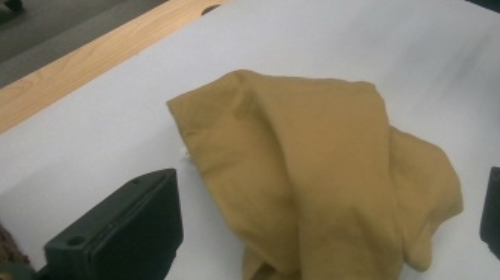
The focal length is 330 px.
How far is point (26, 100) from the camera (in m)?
0.385
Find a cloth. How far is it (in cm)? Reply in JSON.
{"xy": [332, 184], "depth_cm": 19.6}
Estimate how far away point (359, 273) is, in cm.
20.5
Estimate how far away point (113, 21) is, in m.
1.456
